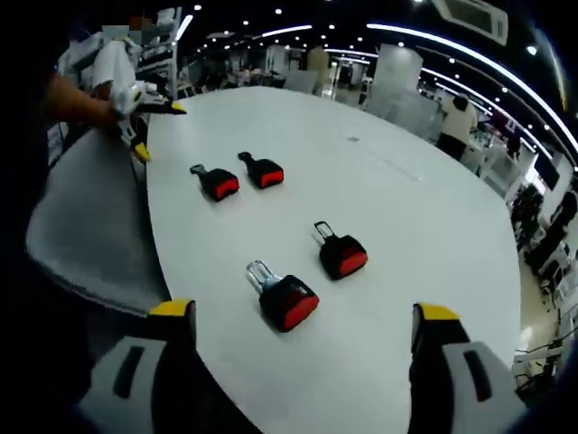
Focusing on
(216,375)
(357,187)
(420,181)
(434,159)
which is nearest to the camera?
(216,375)

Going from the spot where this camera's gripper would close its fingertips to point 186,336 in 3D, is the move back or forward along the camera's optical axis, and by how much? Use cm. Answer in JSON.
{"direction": "back", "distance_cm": 6.9}

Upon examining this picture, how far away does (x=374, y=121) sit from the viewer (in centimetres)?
55.8

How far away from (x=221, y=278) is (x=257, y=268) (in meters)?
0.044

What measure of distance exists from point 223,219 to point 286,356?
18.7cm

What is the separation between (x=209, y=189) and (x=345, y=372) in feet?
0.958

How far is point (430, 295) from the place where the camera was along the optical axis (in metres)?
0.199

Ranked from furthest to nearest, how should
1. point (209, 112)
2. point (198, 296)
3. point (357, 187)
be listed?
point (209, 112) → point (357, 187) → point (198, 296)

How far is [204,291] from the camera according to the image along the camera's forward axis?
0.603ft

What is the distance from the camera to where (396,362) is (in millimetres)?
146

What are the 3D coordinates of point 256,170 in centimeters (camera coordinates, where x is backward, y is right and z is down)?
(-28.5, -6.0, -7.8)

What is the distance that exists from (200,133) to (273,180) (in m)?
0.282

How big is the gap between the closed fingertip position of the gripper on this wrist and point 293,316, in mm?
48

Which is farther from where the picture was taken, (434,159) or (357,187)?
(434,159)

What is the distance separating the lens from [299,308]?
0.167 metres

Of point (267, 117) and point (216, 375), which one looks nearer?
point (216, 375)

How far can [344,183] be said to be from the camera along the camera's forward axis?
1.040ft

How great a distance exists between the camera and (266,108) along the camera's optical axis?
0.523 metres

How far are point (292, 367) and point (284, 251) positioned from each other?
0.133 metres

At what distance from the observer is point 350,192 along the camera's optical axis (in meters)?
0.303

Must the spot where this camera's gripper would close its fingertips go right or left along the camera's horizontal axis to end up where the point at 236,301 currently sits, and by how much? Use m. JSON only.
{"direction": "left", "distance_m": 0.067}

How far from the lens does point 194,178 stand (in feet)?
0.968

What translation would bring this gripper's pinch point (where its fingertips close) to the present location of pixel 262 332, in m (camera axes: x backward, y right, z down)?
(-0.040, -0.037, 0.049)

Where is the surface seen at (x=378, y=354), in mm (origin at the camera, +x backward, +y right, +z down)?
(-154, 89, 144)

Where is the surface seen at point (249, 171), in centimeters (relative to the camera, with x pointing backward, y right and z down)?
(-29.8, -7.4, -8.0)

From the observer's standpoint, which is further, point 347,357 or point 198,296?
point 198,296

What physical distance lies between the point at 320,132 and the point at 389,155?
7.12 inches
